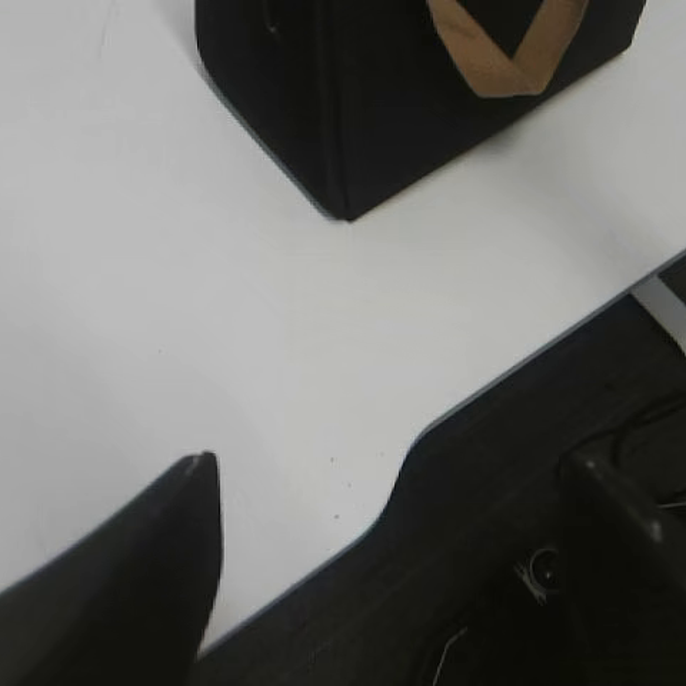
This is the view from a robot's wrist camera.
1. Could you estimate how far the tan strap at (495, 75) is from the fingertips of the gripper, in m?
0.295 metres
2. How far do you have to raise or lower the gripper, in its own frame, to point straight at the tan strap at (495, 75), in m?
0.065 metres up
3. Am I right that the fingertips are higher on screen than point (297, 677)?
yes
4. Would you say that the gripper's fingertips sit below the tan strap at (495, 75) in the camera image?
yes
